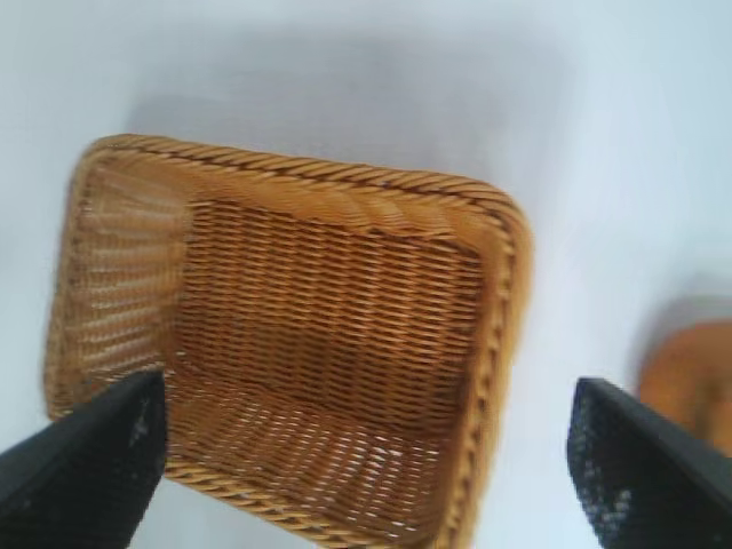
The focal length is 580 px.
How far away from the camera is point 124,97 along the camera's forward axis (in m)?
0.443

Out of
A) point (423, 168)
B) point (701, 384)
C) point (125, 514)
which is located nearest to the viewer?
point (125, 514)

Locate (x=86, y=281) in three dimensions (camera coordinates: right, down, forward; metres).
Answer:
(-0.176, 0.012, 0.366)

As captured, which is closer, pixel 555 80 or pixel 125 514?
pixel 125 514

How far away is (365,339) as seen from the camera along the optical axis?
1.201 ft

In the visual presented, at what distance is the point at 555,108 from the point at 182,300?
0.905 feet

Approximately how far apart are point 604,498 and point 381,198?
198mm

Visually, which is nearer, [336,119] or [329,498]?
[329,498]

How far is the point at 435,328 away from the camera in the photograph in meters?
0.348

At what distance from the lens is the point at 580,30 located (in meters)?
0.326

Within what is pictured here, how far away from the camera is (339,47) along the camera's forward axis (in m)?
0.379

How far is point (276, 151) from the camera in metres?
0.395

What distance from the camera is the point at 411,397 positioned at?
0.355 meters

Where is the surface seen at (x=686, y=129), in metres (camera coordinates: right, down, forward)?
(0.164, -0.069, 0.308)

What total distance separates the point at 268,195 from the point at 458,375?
153 mm

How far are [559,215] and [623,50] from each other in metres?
0.093

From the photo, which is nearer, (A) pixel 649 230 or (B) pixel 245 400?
(A) pixel 649 230

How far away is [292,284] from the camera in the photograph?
0.385 m

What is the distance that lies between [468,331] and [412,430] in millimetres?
70

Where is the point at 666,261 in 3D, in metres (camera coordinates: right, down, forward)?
(0.156, 0.000, 0.311)

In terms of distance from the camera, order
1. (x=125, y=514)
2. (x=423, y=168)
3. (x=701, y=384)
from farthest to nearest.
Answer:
(x=423, y=168) > (x=701, y=384) > (x=125, y=514)

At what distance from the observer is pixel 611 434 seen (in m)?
0.104

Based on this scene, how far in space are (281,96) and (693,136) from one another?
9.71 inches
